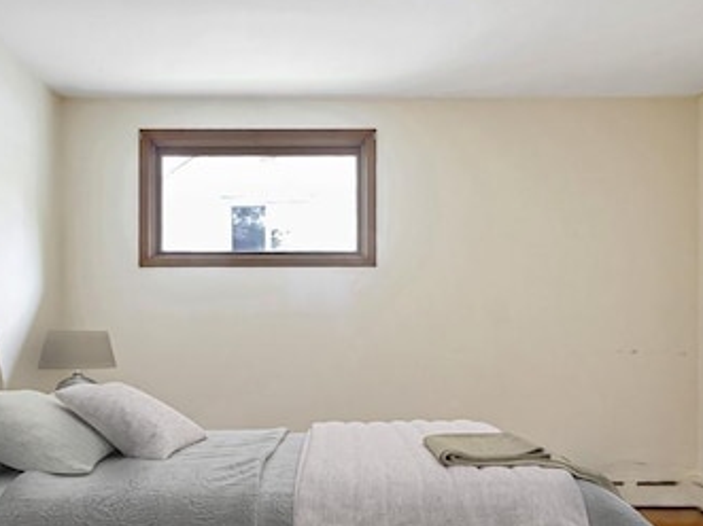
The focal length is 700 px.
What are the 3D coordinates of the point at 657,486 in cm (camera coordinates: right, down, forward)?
(194, 142, 428)

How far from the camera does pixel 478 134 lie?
4.49 m

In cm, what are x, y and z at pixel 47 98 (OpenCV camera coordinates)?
(-178, -96, 433)

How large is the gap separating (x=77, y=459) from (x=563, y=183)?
336cm

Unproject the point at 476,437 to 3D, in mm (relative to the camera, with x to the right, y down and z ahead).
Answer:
(456, 637, 2492)

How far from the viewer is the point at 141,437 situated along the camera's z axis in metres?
2.34

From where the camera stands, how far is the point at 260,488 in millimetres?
1997

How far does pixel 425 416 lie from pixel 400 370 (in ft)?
1.10

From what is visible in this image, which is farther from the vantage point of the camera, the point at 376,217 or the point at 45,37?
the point at 376,217

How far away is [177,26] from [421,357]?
2.31 meters

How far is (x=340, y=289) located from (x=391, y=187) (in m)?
0.71

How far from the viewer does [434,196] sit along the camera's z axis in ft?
14.6

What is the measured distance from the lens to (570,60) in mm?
3837

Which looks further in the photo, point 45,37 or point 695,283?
point 695,283

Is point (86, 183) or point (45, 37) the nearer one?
point (45, 37)

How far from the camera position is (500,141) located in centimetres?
449

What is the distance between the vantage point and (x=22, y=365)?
152 inches

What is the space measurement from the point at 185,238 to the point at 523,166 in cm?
218

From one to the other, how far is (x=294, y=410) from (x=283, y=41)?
214 centimetres

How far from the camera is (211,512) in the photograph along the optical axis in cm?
188

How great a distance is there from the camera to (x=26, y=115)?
158 inches
